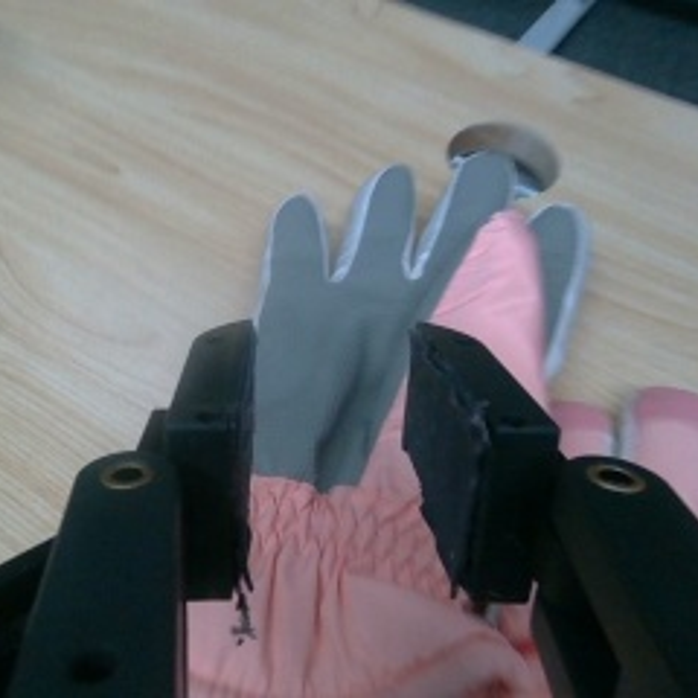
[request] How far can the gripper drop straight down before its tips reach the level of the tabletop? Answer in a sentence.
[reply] The tool tip's height over the tabletop is 101mm.
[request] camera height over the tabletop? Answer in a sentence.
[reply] The lens's height over the tabletop is 201mm.
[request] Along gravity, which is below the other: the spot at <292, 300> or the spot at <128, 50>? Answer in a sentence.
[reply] Of the spot at <292, 300> and the spot at <128, 50>, the spot at <128, 50> is lower.
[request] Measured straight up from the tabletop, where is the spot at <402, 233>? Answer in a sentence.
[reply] Relative to the tabletop, the height of the spot at <402, 233> is 27mm.
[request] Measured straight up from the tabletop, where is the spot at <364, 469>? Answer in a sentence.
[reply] The spot at <364, 469> is 39mm above the tabletop.
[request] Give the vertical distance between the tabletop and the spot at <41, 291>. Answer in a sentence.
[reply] Measured up from the tabletop, the spot at <41, 291> is at 0mm.
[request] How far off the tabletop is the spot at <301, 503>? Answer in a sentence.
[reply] Relative to the tabletop, the height of the spot at <301, 503> is 39mm.
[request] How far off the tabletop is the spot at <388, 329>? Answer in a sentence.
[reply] Measured up from the tabletop, the spot at <388, 329> is at 34mm.
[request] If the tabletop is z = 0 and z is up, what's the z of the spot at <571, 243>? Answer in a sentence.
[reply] Measured up from the tabletop, the spot at <571, 243> is at 31mm.
